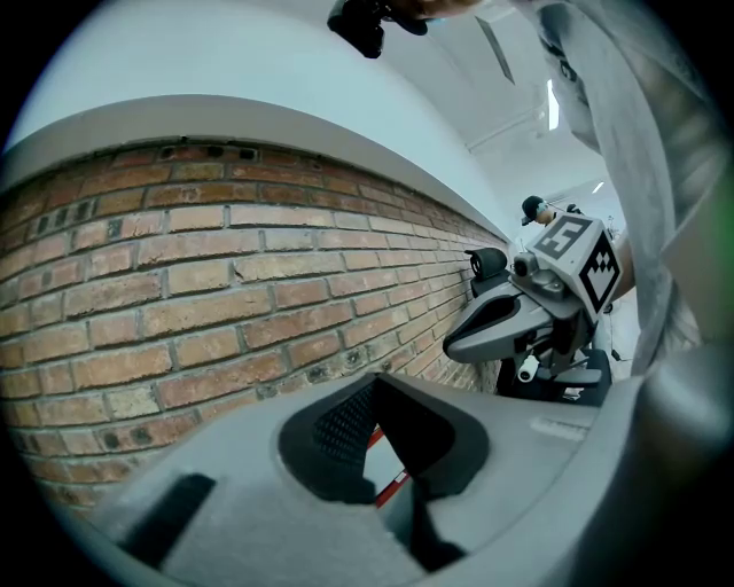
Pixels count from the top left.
the depth at point (484, 366)?
A: 36.4 in
B: 9.7 in
C: 18.8 in
A
Estimate depth: point (371, 391).
A: 14.6 in
B: 3.9 in
C: 2.0 in
D: 7.5 in
B
In this photo, does point (504, 265) lie less than 20 in from the point the shot was taken from?
A: Yes
B: No
B
